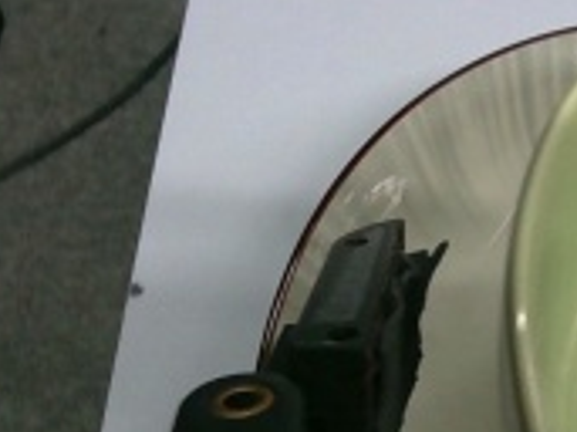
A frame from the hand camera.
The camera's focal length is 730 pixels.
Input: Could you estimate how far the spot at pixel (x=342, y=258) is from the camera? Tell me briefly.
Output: The spot at pixel (x=342, y=258) lies at roughly 9.2 centimeters from the camera.
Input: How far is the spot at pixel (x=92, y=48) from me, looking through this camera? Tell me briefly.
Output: Seen from the camera, the spot at pixel (x=92, y=48) lies at a depth of 99.9 centimeters.
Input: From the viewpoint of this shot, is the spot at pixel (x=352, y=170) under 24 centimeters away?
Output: yep
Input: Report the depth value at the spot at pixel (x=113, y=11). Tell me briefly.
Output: The camera sees the spot at pixel (x=113, y=11) at a depth of 103.0 centimeters.
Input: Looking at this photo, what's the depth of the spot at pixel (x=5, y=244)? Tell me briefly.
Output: Along the camera's viewing axis, the spot at pixel (x=5, y=244) is 87.3 centimeters out.
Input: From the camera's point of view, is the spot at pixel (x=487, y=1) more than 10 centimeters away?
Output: yep
